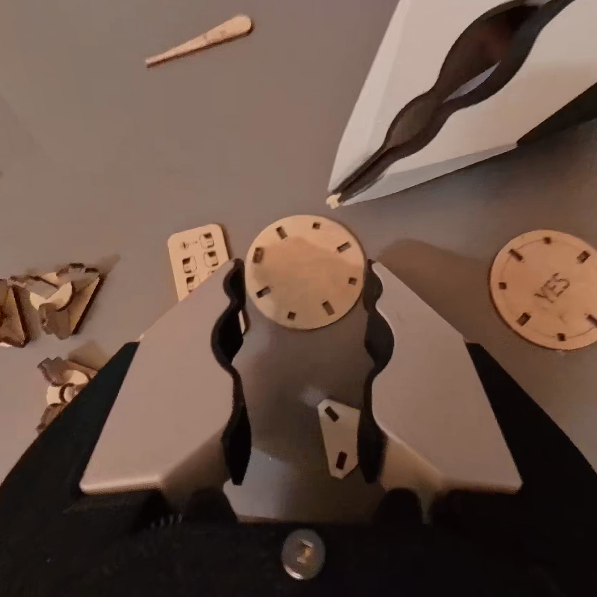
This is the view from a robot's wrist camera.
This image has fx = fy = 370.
estimated depth of the small two-slot plate at 339,440 (inches):
5.7
distance between the plain slotted wooden disc at 306,289 and the grey table at 84,127 (inches):
5.5
the tapered stick at 203,39 depth from viewpoint (inches):
7.8
camera-to-point 585,361 distance (inches):
5.8
sensor-to-grey table at 84,127 distance (inches):
7.5
farther target (point 311,160, point 545,355):
point 311,160
the slotted wooden strip at 198,256 camera depth (inches):
6.6
